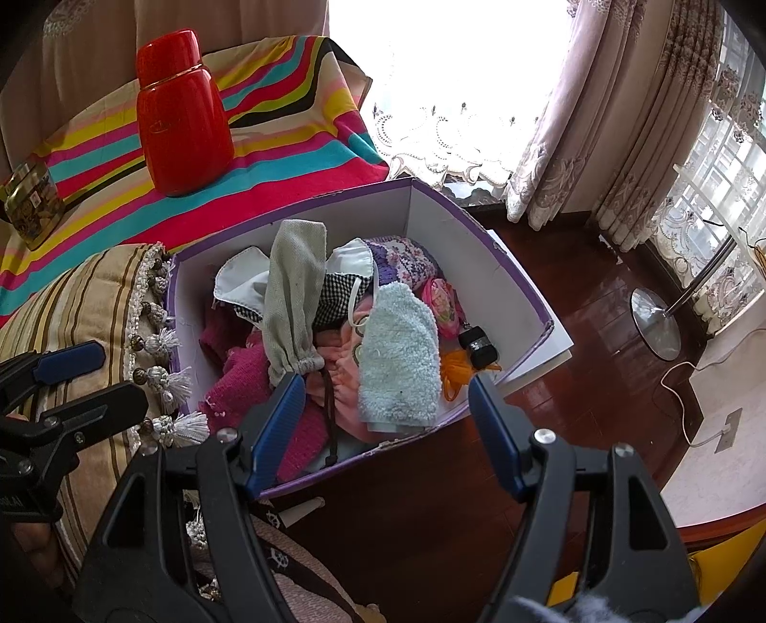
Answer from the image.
the pale blue terry towel near (400,381) width across: 6.1 centimeters
deeper of the pale blue terry towel near (400,381) and the purple-rimmed white cardboard box: The purple-rimmed white cardboard box
the pale blue terry towel near (400,381) longest dimension: 11.0 centimeters
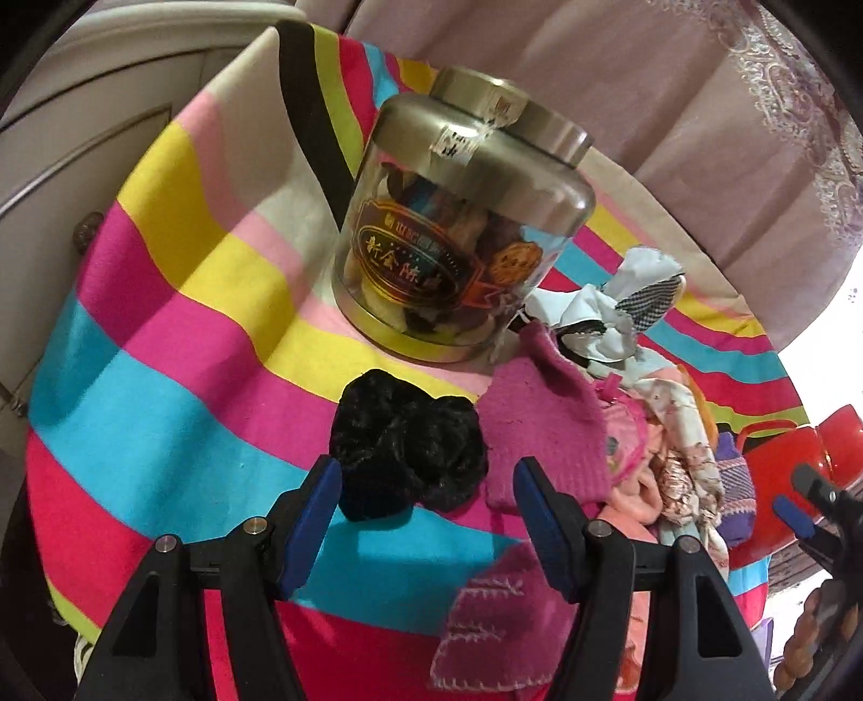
the black scrunchie width across: 7.0 centimeters
